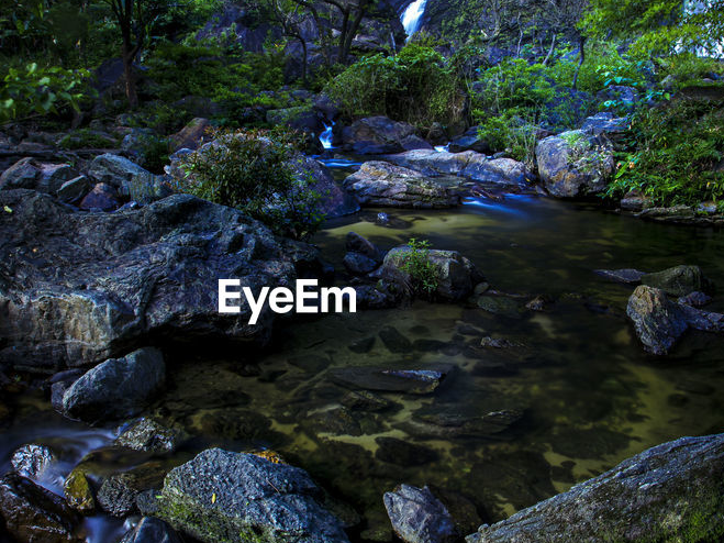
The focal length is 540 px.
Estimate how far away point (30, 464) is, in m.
3.940
